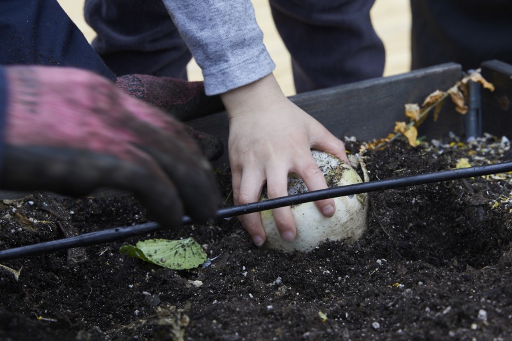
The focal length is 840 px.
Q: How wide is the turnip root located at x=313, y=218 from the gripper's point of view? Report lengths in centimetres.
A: 11.5 cm or so.
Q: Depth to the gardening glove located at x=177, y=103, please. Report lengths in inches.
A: 34.6 in or so.
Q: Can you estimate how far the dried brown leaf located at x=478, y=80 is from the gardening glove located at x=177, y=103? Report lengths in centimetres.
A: They're about 35.4 cm apart.
